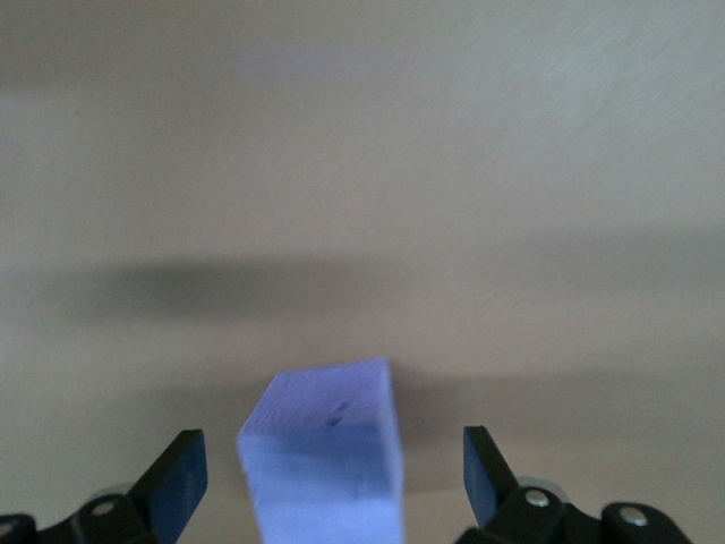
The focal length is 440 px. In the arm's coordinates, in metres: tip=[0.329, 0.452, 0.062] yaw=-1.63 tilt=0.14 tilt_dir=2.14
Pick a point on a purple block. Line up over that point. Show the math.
Purple block: pixel (329, 453)
Spot straight below the gripper: (336, 433)
Gap right in the image ≈ -0.002 m
Gap up in the image ≈ -0.005 m
Image right, in the arm's axes = (cos(yaw), sin(yaw)) = (cos(-1.63), sin(-1.63)) = (-0.059, -0.998)
Image up, in the arm's axes = (-sin(yaw), cos(yaw)) = (0.998, -0.059)
Move = gap right × image right + gap up × image up = -0.002 × (-0.059, -0.998) + (-0.005) × (0.998, -0.059) = (-0.005, 0.002) m
New position = tip + move = (0.329, 0.452) + (-0.005, 0.002) = (0.324, 0.454) m
Length of the move = √((-0.005)² + 0.002²) = 0.005 m
Already lined up (within 0.02 m)? 0.005 < 0.02, so yes
